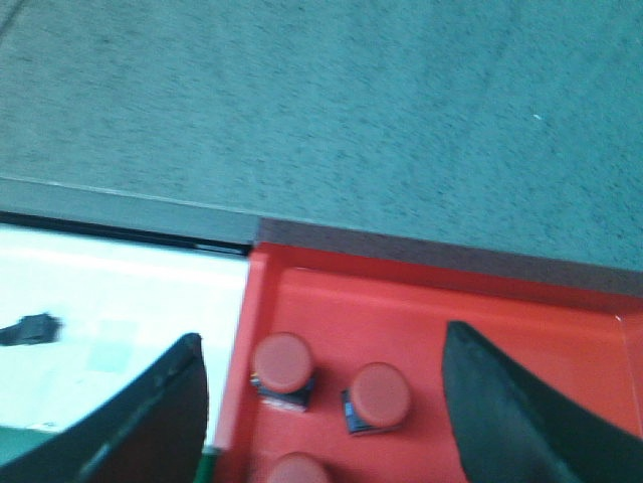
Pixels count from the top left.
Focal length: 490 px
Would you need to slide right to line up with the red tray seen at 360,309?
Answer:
yes
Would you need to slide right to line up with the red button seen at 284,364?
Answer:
no
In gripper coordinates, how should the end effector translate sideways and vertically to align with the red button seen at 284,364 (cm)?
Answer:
left by 2.5 centimeters, down by 11.4 centimeters
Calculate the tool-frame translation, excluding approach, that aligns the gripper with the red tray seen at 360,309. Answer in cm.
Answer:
right by 3.0 centimeters, down by 13.3 centimeters
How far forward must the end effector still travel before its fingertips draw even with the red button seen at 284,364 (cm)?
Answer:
roughly 16.0 centimeters
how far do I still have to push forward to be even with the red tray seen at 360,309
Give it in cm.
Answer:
roughly 26.1 centimeters
